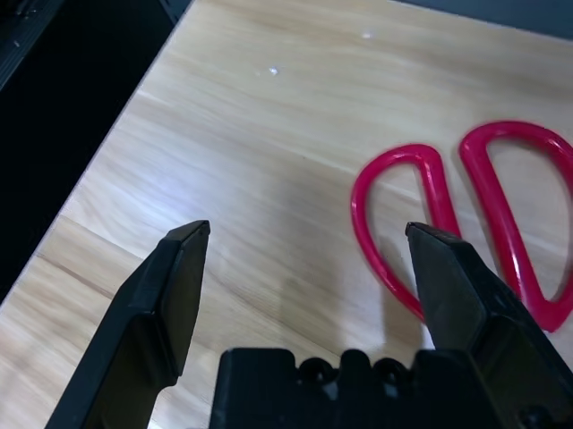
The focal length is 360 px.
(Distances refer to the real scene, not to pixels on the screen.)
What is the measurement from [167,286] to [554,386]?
8.1 cm

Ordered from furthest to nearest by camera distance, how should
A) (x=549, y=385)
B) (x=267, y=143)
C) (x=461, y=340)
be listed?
1. (x=267, y=143)
2. (x=461, y=340)
3. (x=549, y=385)

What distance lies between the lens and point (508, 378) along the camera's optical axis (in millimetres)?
73

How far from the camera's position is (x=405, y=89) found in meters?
0.167

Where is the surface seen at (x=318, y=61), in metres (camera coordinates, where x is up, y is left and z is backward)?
(0.079, -0.016, -0.181)

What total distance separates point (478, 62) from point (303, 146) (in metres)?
0.090

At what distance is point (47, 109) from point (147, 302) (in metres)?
0.441

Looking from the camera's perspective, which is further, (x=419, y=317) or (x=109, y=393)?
(x=419, y=317)

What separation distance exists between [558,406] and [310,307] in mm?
93

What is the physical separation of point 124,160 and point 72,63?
32.3 centimetres

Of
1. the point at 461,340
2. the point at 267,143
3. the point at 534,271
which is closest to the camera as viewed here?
the point at 461,340

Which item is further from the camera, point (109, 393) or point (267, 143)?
point (267, 143)

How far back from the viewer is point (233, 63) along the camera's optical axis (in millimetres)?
191

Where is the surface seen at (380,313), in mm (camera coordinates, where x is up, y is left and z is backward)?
(-39, -37, -141)

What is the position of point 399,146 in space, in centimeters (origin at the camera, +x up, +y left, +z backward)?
(3.1, -5.1, -16.0)

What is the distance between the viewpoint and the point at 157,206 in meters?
0.175

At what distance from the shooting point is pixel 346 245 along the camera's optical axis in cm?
15.1

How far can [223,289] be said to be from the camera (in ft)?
0.510

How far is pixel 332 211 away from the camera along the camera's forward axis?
15.7cm

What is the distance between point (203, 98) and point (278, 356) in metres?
0.159

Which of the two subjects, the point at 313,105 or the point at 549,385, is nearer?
the point at 549,385

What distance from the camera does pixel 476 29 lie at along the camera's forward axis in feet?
0.548

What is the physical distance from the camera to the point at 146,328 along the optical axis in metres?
0.078
